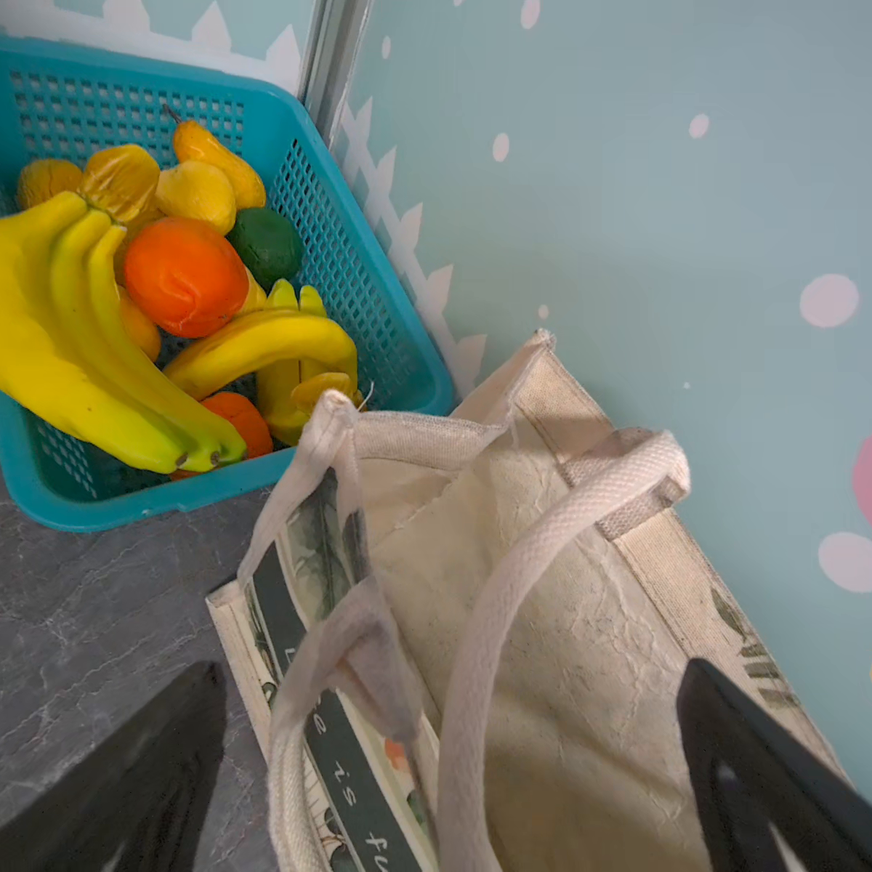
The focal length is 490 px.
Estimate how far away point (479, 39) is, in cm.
30.8
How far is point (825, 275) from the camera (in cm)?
18.2
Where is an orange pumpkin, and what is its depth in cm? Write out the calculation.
Location: (183, 270)
Edges: (147, 314), (223, 237)
Size in pixels = sqrt((223 - 147)**2 + (314 - 237)**2) = 108 px
Real size ~ 6.9 cm
Depth = focal length * real size / size in pixels = 490 * 6.9 / 108 = 31.3 cm
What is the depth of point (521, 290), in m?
0.309
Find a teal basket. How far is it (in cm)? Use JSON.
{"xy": [19, 101], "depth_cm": 36.2}
